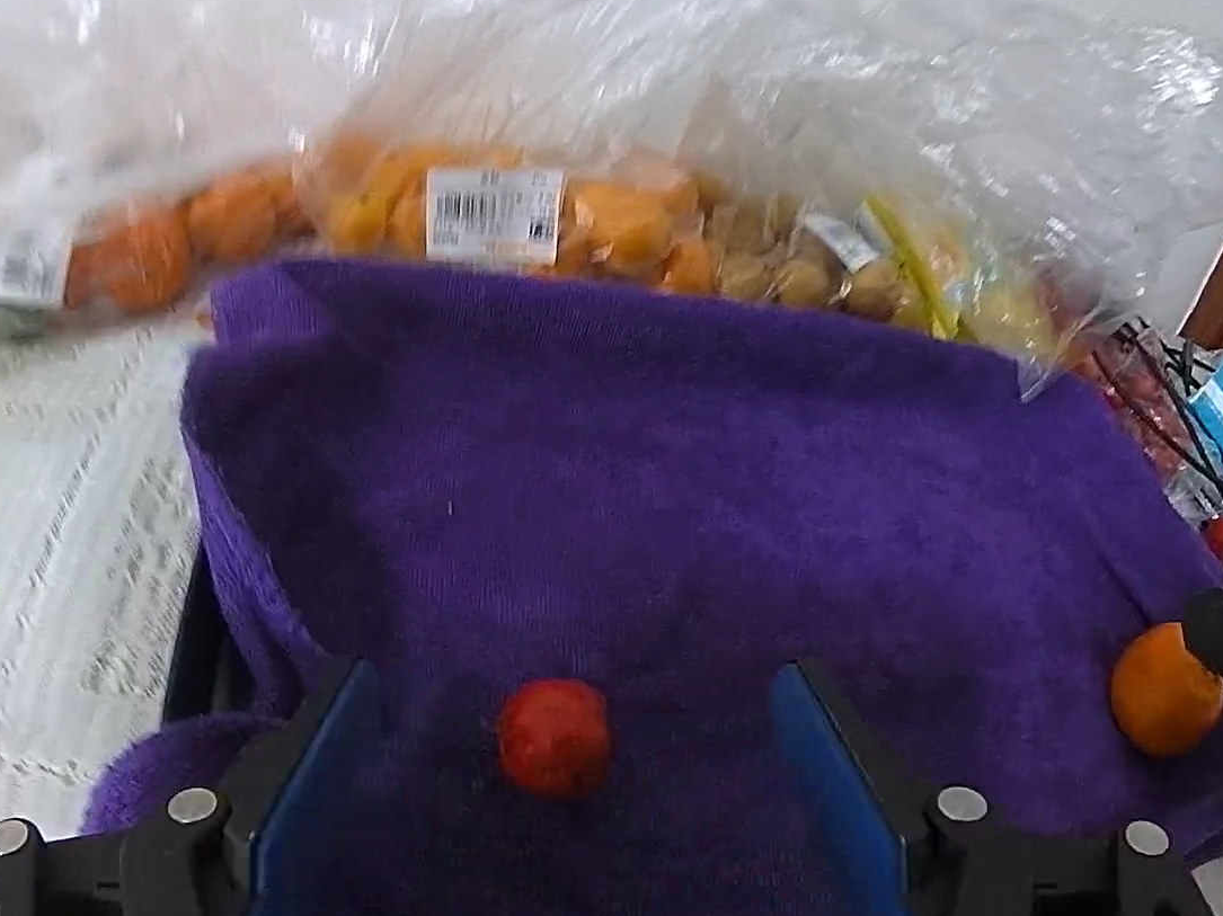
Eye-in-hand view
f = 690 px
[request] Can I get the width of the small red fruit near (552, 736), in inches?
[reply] Around 0.9 inches, I'd say.
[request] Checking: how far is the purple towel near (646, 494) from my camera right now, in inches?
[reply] Somewhere near 8.0 inches.
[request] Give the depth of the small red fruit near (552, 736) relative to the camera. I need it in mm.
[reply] 125 millimetres, roughly.
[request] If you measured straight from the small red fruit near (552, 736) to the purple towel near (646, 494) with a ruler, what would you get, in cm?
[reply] It comes to 9.3 centimetres.
